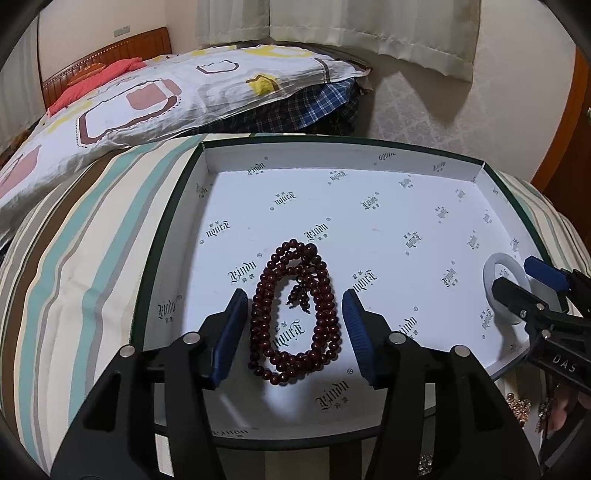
1. Which is farther from the spot the photo was taken from, the spot at pixel (160,205) or the spot at pixel (215,404)?
spot at pixel (160,205)
2. The spot at pixel (155,370) — depth? Measure in millimeters.
60
3. Depth estimate for the spot at pixel (204,129), please. Measure in millimeters.
420
